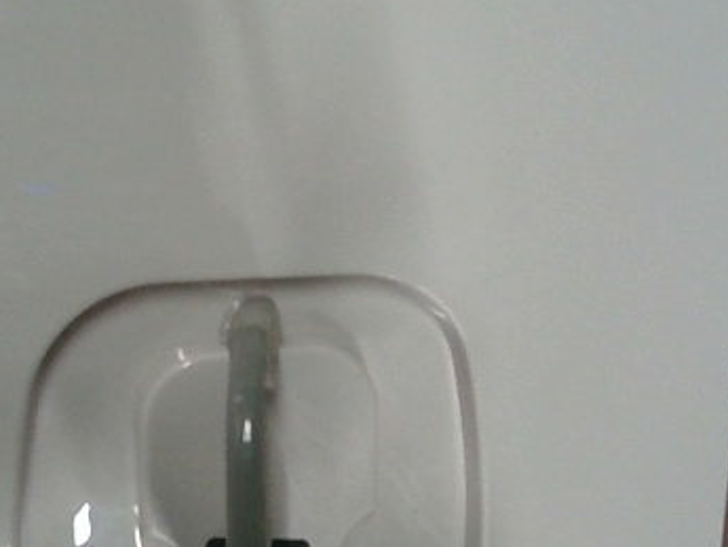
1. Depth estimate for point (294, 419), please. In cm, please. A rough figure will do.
Around 19 centimeters.
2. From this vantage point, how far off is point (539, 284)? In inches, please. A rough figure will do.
Around 8 inches.
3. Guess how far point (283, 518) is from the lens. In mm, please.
Around 190 millimeters.
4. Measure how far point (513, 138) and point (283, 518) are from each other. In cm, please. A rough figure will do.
Around 10 centimeters.
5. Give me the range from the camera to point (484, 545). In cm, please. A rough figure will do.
Around 21 centimeters.
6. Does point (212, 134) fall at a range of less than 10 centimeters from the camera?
Nope.
